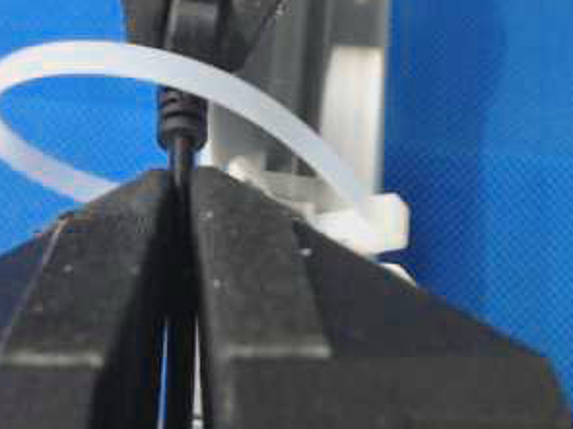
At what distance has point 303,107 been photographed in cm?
21.2

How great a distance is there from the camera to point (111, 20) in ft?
0.807

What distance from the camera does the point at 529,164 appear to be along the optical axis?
0.239m

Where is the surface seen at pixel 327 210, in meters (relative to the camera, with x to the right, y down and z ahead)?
(0.006, -0.001, 0.195)

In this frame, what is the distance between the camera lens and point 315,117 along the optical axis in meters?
0.211

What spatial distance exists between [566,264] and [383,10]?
0.057 metres

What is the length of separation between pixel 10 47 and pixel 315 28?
6.4 cm

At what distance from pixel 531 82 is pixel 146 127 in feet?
0.244

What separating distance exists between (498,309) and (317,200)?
49 millimetres

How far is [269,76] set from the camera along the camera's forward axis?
8.36 inches

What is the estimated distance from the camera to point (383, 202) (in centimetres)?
18.8

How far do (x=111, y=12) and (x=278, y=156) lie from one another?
6.2cm

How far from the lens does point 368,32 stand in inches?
8.42

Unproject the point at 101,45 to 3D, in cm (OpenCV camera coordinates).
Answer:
(-2.2, -2.1, 15.2)

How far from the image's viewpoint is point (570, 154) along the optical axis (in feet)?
0.789

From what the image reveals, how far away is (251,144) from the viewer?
20.5 centimetres

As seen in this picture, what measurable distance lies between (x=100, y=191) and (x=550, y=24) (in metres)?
0.109

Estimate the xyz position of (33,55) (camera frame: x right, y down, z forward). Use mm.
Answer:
(-31, -20, 154)
